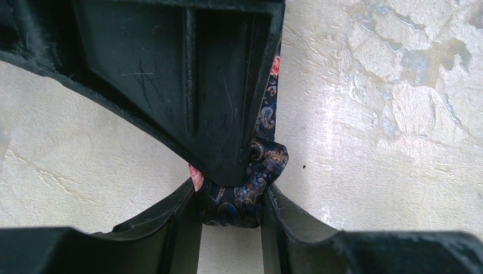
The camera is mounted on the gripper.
Current distance from fingertips to the fabric near (230, 205) in mm? Use a full sentence. The separation between the fingertips and the fabric near (230, 205) measures 32mm.
